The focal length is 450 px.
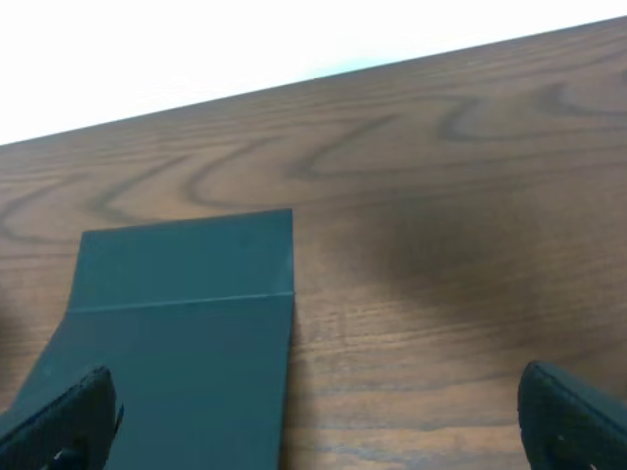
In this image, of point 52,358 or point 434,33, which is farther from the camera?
point 434,33

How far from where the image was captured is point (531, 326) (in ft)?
1.041

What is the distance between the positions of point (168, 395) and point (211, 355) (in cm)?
4.0

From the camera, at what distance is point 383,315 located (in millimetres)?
338

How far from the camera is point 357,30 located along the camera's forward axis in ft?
1.432

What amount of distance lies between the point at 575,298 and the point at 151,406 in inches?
12.06

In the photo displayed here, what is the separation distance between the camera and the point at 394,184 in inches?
15.11

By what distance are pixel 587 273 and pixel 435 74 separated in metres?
0.226

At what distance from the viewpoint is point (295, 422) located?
316 millimetres

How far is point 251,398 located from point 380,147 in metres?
0.240

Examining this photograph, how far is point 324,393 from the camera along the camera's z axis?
321mm

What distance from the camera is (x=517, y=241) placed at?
1.132 ft

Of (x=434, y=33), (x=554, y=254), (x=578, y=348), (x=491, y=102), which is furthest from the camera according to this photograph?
(x=434, y=33)

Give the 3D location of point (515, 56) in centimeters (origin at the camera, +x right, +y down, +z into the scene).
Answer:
(19.2, -17.0, 42.2)

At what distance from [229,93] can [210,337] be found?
0.864 feet

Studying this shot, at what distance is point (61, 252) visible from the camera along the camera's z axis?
409 mm

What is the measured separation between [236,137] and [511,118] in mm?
253

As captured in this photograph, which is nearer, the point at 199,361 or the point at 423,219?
the point at 199,361

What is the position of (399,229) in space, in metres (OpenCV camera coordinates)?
(0.071, -0.005, 0.365)

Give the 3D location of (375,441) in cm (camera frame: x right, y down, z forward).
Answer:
(4.2, 14.1, 30.2)

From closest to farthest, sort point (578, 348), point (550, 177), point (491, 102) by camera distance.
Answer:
point (578, 348) → point (550, 177) → point (491, 102)

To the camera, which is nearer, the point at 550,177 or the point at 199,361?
the point at 199,361

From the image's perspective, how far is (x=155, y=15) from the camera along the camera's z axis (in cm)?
40.5
